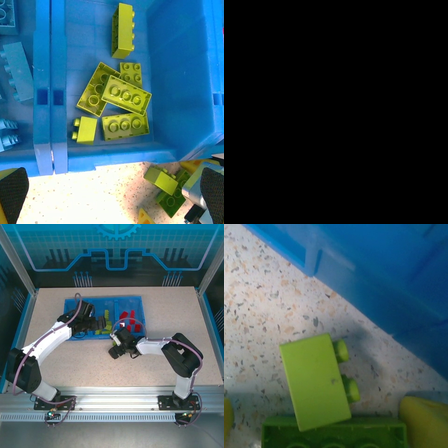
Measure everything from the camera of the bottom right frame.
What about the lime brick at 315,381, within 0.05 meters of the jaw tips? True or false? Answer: True
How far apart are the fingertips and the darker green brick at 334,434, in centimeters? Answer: 1.6 centimeters
